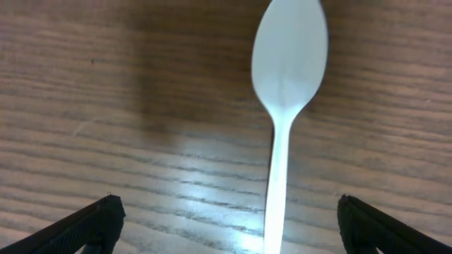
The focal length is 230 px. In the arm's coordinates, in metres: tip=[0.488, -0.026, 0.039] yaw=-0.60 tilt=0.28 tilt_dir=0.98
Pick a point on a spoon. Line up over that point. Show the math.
Spoon: pixel (289, 67)
Going straight down, the gripper lands at: (226, 167)
Error right in the image ≈ 0.033 m
Error up in the image ≈ 0.060 m
Image right, in the arm's axes = (cos(yaw), sin(yaw)) = (cos(-0.60), sin(-0.60)) = (0.825, -0.565)
Image up, in the arm's axes = (-sin(yaw), cos(yaw)) = (0.565, 0.825)
Move = error right · image right + error up · image up = 0.033 · (0.825, -0.565) + 0.060 · (0.565, 0.825) = (0.061, 0.031) m
Goal = tip + move = (0.488, -0.026) + (0.061, 0.031) = (0.549, 0.005) m
Distance to move = √(0.061² + 0.031²) = 0.068 m
Lined up before moving (within 0.02 m)? 0.068 ≥ 0.02, so no
